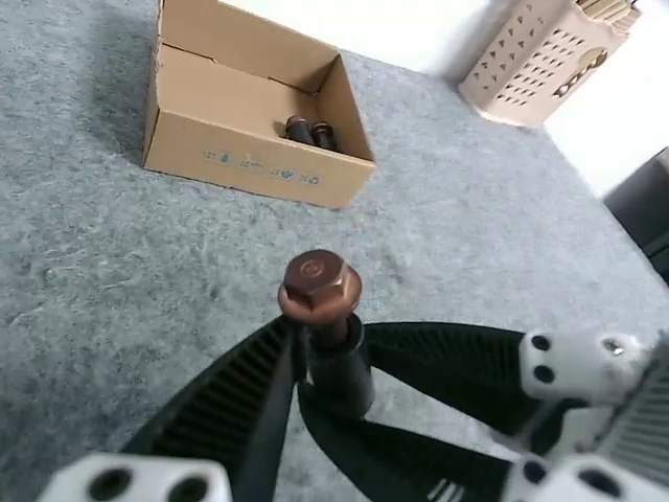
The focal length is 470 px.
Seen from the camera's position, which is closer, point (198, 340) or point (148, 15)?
point (198, 340)

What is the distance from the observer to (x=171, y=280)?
26.7 cm

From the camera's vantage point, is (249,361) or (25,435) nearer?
(249,361)

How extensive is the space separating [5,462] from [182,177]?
18.9 centimetres

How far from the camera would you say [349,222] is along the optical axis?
1.221 ft

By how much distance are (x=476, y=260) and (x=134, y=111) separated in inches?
11.90

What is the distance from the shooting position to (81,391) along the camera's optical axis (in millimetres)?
213

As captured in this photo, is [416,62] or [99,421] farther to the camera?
[416,62]

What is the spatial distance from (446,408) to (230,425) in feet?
0.821

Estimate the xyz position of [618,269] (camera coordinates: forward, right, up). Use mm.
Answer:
(551, 330, -23)

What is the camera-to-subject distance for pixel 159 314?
0.251 m

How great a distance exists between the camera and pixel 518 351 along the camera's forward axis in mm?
143

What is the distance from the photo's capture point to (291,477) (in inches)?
9.31

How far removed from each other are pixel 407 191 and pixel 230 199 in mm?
178

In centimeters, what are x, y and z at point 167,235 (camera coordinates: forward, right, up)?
(28.4, -10.1, 0.8)

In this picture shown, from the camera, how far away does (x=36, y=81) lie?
0.306m

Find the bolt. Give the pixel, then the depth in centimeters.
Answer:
(319, 284), 10.9 centimeters

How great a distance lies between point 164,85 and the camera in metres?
0.360
